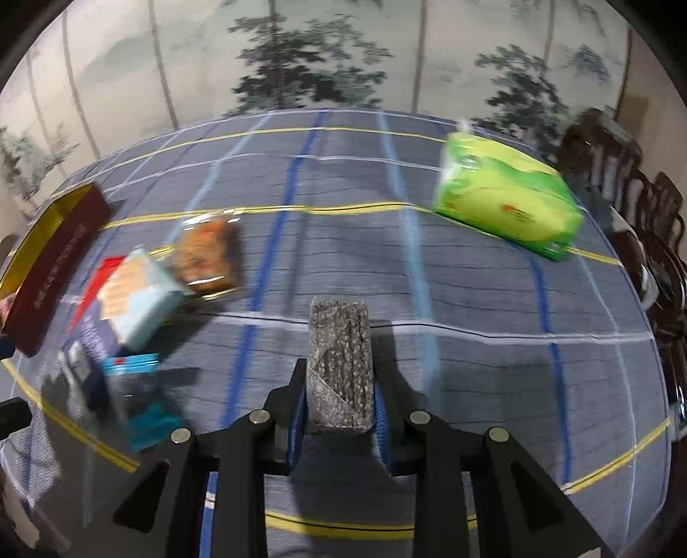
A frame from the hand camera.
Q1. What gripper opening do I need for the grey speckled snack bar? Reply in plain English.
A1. Somewhere near 2.6 cm.

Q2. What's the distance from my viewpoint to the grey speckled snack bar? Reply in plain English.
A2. Its depth is about 10.0 cm.

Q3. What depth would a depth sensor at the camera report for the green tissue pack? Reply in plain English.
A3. It's about 16.7 cm away.

